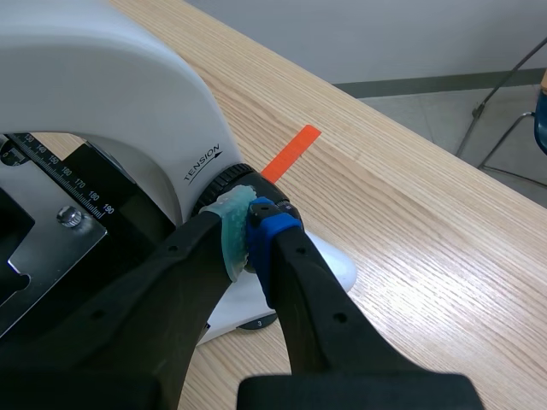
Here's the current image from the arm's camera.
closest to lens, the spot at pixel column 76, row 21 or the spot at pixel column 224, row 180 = The spot at pixel column 76, row 21.
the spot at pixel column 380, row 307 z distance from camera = 315 mm.
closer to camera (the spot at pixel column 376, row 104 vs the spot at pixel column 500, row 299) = The spot at pixel column 500, row 299.
